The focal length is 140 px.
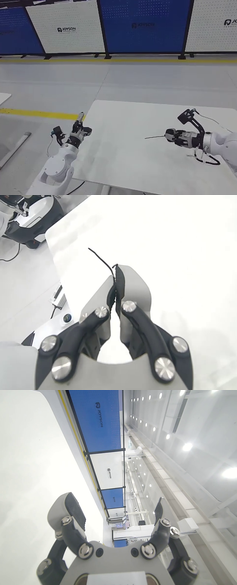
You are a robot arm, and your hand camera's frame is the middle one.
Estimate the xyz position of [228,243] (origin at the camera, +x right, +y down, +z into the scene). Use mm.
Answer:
(236, -106, 276)

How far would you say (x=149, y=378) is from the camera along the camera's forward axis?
6.1cm

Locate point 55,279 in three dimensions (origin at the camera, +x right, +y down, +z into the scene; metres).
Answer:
(-0.674, -0.147, 1.434)

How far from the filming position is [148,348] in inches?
2.76

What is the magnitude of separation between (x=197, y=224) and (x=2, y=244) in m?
2.96

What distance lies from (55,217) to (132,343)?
1872 mm

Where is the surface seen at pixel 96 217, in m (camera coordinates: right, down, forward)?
(-0.073, -0.267, 0.446)

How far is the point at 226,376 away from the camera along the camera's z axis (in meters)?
0.23

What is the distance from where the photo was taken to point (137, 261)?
13.46 inches

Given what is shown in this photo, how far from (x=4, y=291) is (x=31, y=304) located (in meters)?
0.62

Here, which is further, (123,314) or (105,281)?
(105,281)

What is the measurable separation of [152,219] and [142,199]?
0.337ft

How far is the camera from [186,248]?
0.997ft

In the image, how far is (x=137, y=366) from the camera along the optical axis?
6.5 centimetres

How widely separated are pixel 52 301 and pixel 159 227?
1.17 m

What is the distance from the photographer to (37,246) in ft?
5.60

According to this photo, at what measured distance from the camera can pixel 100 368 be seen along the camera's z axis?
6.5cm

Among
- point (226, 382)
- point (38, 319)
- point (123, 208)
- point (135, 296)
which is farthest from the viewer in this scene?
point (38, 319)

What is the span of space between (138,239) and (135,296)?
0.31 metres

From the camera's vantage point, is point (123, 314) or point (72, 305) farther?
point (72, 305)

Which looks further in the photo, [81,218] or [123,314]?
[81,218]

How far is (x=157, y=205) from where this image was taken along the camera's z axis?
0.37 metres

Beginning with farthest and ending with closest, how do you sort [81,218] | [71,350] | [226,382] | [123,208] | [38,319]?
1. [38,319]
2. [81,218]
3. [123,208]
4. [226,382]
5. [71,350]
